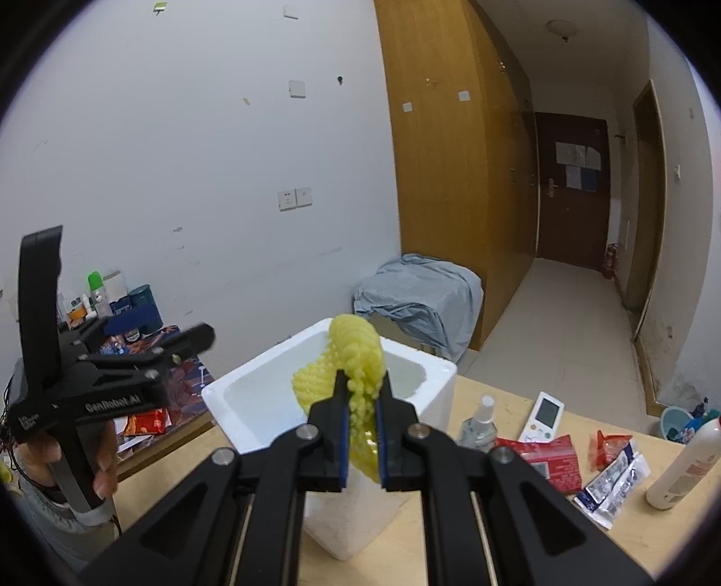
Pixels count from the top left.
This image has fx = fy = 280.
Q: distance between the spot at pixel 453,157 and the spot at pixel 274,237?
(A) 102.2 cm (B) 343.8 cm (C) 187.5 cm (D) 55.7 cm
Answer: (A) 102.2 cm
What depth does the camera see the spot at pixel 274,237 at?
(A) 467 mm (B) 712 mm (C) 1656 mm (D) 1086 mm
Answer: (D) 1086 mm
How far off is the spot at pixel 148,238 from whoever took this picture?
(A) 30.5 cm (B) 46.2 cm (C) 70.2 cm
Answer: (C) 70.2 cm
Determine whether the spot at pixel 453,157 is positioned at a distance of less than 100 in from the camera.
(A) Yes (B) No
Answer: (A) Yes
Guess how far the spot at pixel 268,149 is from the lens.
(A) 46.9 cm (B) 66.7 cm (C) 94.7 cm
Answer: (C) 94.7 cm
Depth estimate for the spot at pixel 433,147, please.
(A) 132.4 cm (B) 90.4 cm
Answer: (A) 132.4 cm
